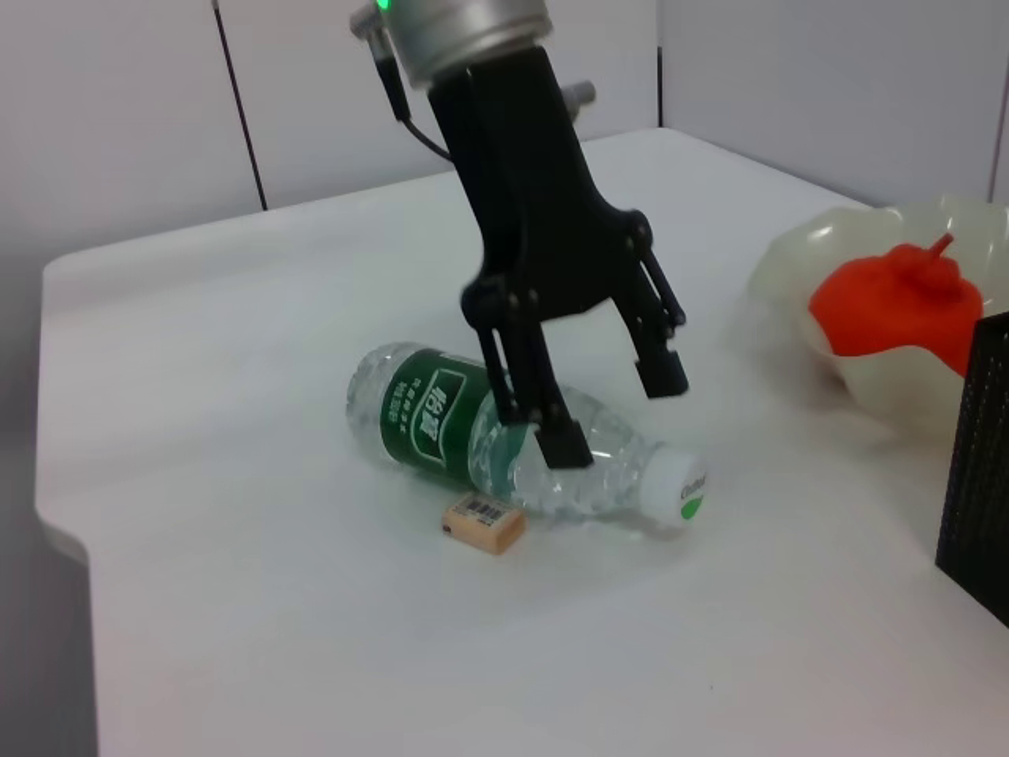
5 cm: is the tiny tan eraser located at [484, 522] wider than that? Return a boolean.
false
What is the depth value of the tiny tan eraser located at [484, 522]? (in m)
The camera is 0.420 m from the tiny tan eraser located at [484, 522].
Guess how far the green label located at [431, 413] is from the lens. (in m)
Close to 0.438 m.
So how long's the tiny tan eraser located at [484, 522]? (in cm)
It's 3.4 cm long.
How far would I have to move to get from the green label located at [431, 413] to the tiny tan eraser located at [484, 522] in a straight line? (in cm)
About 5.6 cm apart.
